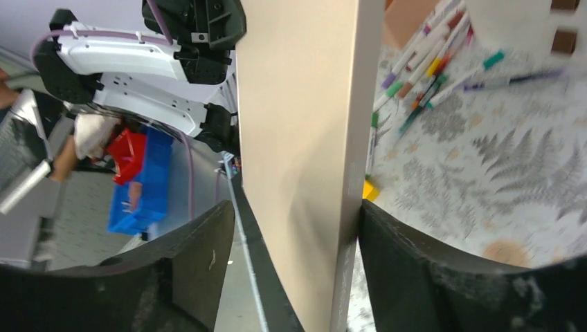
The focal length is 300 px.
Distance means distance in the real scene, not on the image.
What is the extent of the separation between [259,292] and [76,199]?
91.46 inches

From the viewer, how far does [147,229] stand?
3.092 ft

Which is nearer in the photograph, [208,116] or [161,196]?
[208,116]

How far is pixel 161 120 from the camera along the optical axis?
0.59 m

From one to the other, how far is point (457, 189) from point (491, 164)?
0.05m

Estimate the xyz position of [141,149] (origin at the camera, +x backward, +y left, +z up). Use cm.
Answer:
(-94.5, 49.1, 6.3)

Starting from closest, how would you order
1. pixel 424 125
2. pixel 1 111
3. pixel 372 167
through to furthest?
pixel 424 125 < pixel 372 167 < pixel 1 111

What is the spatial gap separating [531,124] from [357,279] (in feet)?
1.06

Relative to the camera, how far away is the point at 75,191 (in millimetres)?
2293

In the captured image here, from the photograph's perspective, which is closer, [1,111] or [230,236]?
[230,236]

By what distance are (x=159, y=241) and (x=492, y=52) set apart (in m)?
0.53

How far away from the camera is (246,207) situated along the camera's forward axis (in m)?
0.68

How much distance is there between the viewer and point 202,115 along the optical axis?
0.62 metres

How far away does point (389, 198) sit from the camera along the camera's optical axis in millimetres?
476

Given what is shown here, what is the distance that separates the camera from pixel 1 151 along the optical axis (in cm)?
76.0

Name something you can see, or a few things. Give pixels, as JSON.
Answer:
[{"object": "board", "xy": [304, 138]}]

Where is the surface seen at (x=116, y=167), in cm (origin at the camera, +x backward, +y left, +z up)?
(-105.2, 63.6, 0.6)

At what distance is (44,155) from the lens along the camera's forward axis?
681 millimetres
